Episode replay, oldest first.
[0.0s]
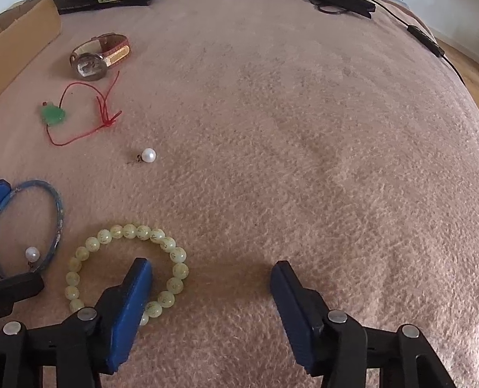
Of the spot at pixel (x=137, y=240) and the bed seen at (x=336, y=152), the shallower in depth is the spot at pixel (x=137, y=240).
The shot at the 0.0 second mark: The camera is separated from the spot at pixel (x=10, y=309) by nine centimetres.
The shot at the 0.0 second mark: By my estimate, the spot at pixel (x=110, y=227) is thirteen centimetres from the camera.
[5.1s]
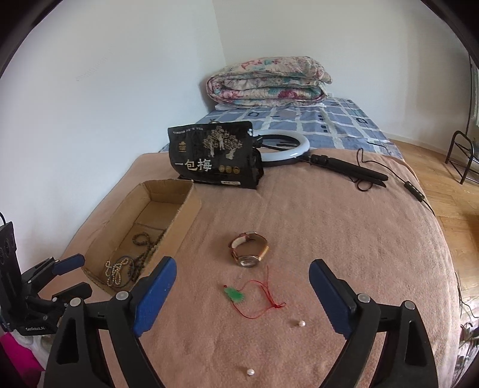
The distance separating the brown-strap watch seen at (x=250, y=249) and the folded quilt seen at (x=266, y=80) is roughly one hundred one centimetres.
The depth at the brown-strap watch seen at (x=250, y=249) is twenty-nine centimetres.
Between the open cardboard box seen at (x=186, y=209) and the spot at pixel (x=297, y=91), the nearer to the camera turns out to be the open cardboard box seen at (x=186, y=209).
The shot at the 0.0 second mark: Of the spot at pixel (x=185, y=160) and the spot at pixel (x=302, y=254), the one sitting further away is the spot at pixel (x=185, y=160).
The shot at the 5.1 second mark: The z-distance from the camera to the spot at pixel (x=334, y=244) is twenty-eight centimetres.
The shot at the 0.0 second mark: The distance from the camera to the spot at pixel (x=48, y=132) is sixteen centimetres.
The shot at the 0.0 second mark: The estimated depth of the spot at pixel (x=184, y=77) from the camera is nineteen centimetres.
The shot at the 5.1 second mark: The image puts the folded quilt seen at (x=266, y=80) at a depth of eighty-eight centimetres.
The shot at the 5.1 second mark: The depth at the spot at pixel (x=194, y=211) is thirty-seven centimetres.
